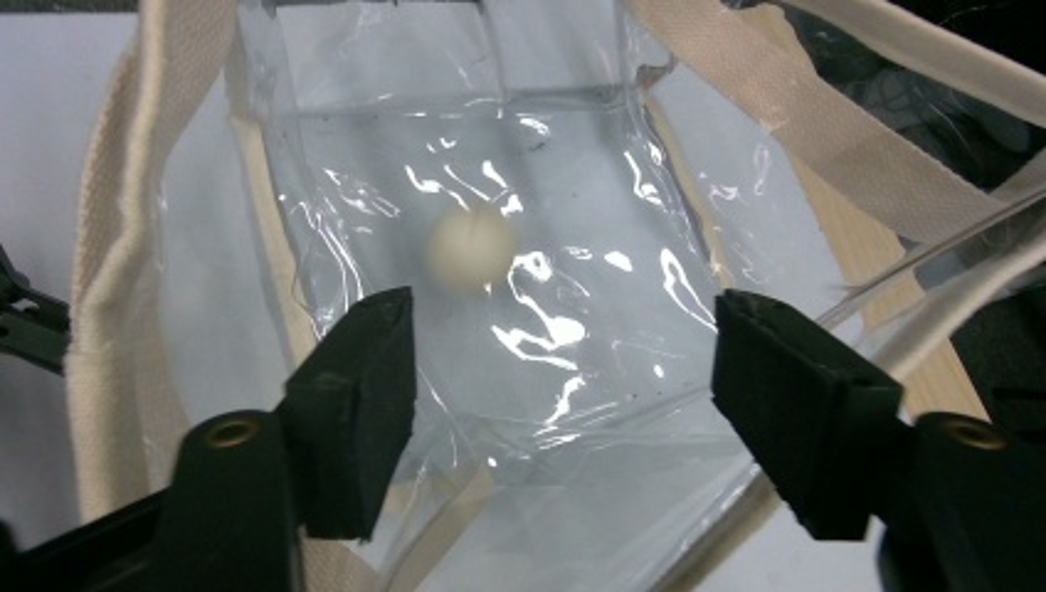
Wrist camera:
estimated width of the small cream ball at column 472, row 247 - 4.7 cm
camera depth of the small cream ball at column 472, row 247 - 29.0 cm
